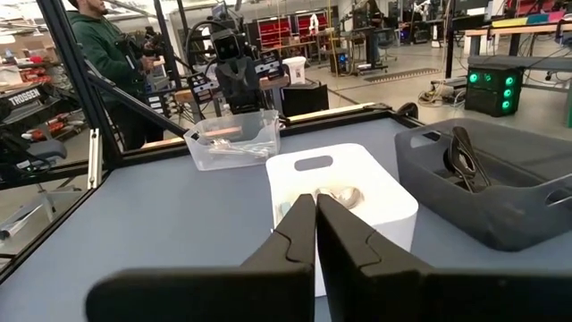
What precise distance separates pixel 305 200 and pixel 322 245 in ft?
0.053

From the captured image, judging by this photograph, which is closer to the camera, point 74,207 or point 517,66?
point 74,207

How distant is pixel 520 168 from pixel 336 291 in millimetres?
437

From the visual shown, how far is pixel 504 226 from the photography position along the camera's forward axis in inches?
11.53

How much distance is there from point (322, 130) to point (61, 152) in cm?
239.1

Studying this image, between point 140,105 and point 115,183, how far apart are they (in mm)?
191

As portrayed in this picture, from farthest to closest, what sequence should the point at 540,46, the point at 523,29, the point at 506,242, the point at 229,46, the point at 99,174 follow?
the point at 540,46 > the point at 523,29 > the point at 99,174 > the point at 229,46 > the point at 506,242

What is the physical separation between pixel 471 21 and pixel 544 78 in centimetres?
105.2

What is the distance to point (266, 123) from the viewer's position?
0.698 metres

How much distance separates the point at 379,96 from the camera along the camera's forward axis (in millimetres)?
4148

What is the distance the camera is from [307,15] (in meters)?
4.548

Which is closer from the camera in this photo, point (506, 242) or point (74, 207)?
point (506, 242)

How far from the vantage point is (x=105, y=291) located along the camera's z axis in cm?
3.6

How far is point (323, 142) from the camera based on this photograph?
0.679m

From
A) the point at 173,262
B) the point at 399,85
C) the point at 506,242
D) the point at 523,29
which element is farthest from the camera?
the point at 399,85

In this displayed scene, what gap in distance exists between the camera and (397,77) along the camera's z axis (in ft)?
16.215

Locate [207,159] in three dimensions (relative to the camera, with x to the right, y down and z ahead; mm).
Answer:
(-162, -1, 613)

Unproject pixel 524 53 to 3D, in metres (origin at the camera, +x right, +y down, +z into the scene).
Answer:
(2.817, -1.254, 3.397)

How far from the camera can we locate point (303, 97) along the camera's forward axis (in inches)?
107.53

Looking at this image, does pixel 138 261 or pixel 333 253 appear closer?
pixel 333 253

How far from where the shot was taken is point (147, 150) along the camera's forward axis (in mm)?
765

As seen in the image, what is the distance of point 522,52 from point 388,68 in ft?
7.108

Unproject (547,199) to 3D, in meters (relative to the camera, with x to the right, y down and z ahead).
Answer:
(0.252, 0.038, 0.277)
